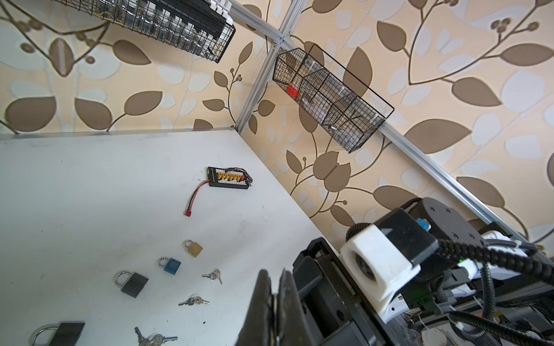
the depth at point (473,32)?

487 mm

Estimate the distance from the camera to point (184,250).

448 mm

Need to know the nearer one: point (155,156) or point (200,104).

Point (155,156)

Does point (260,51) or point (178,37) sit farther from the camera?

Point (260,51)

Find the depth of point (312,16).

701 mm

